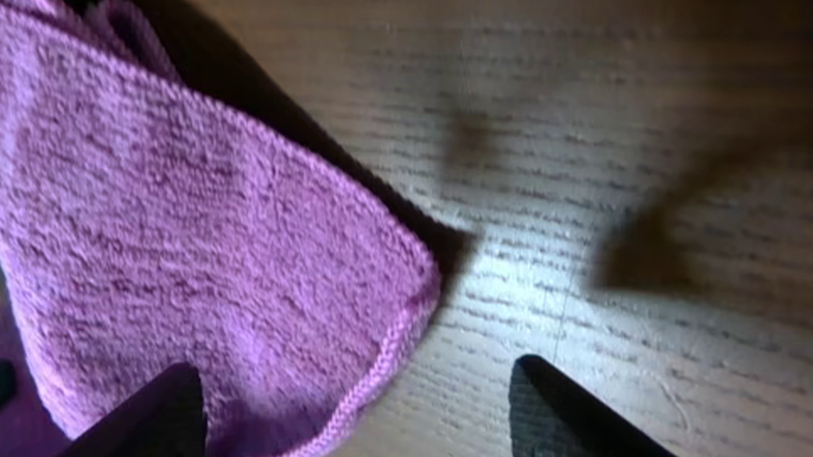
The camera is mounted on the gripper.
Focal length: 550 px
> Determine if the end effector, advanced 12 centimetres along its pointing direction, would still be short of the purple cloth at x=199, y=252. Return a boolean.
false
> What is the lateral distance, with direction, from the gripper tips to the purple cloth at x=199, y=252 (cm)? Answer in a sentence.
The side-to-side move that centers the gripper on the purple cloth at x=199, y=252 is 4.0 centimetres left.
